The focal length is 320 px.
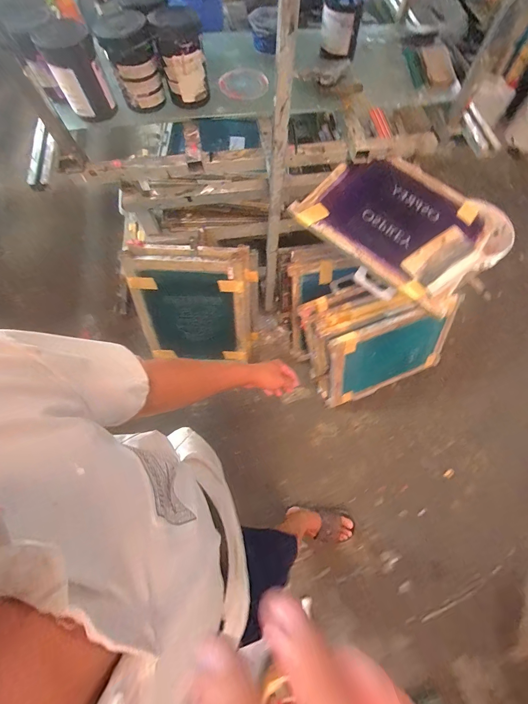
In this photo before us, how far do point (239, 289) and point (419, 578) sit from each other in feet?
4.136

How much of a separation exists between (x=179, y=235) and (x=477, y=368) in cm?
144.8

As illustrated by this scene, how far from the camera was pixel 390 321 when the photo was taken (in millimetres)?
1149

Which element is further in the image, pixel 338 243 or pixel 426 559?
pixel 426 559

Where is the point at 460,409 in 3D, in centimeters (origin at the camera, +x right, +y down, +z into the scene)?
(89.8, 25.0, 141.2)

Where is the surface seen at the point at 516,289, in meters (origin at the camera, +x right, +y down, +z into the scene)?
(1.471, -0.374, 1.724)

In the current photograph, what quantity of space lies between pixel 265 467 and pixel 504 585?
1008mm

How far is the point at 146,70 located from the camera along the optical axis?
70.5 centimetres

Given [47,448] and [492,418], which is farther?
[492,418]

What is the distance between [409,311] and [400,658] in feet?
3.915

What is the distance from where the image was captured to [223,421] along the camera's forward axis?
146.8 centimetres

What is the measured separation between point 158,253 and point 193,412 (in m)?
0.713

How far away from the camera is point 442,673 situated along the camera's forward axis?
3.676 ft

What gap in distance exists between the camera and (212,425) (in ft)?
4.803

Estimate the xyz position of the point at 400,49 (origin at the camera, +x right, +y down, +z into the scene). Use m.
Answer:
(0.433, -0.955, 0.888)

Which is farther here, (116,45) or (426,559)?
(426,559)

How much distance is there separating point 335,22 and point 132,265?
0.907 meters

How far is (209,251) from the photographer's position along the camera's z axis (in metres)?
1.067

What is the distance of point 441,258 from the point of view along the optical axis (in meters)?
0.796

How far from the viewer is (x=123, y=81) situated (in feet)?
2.305

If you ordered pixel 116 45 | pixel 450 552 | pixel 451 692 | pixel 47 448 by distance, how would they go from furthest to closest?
pixel 450 552 → pixel 451 692 → pixel 116 45 → pixel 47 448

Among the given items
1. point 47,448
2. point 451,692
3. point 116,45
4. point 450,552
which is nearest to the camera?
point 47,448

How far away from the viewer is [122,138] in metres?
1.181
